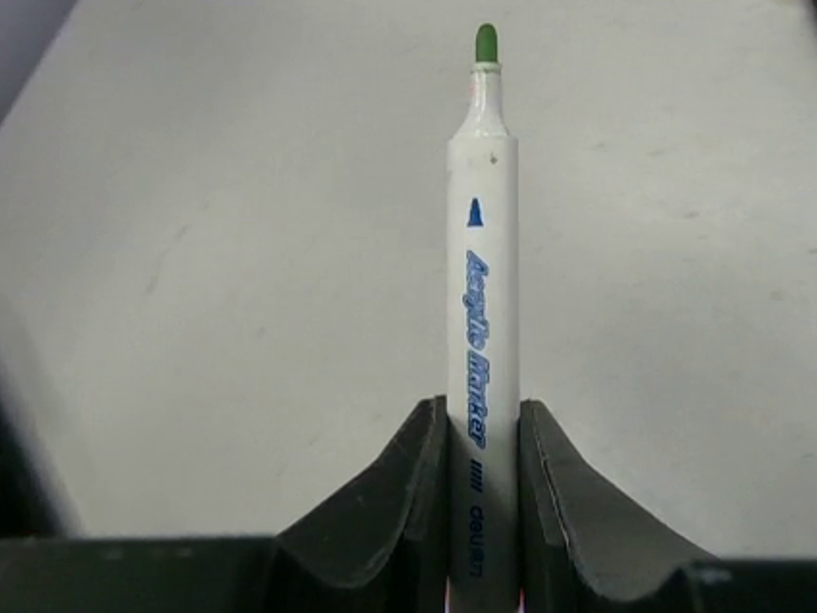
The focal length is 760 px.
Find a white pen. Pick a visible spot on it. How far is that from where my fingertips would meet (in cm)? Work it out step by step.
Where the fingertips would meet: pixel (482, 386), depth ≈ 14.9 cm
White pen: pixel (484, 369), depth ≈ 12.2 cm
Forward = object depth − fingertip depth = 12.2 − 14.9 = -2.7 cm
Right of the fingertips ≈ 0.1 cm
Down from the fingertips ≈ -0.6 cm
Total distance = √(forward² + right² + down²) = √((-2.7)² + 0.1² + (-0.6)²) = 2.8 cm
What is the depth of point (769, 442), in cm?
23.3
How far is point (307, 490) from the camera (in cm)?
32.1
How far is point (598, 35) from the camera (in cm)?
30.8
